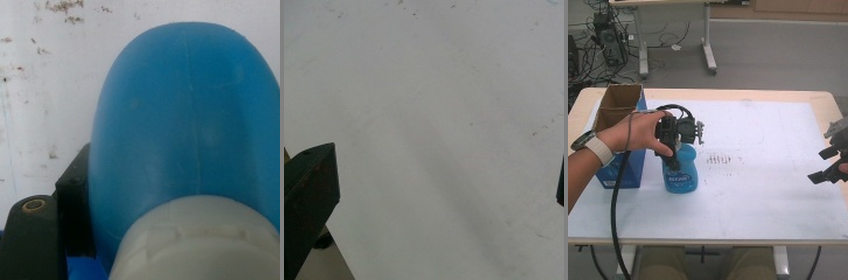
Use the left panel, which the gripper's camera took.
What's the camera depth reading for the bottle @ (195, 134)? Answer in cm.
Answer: 6.8
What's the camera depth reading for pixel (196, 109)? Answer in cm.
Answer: 7.0
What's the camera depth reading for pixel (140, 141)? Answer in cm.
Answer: 7.1
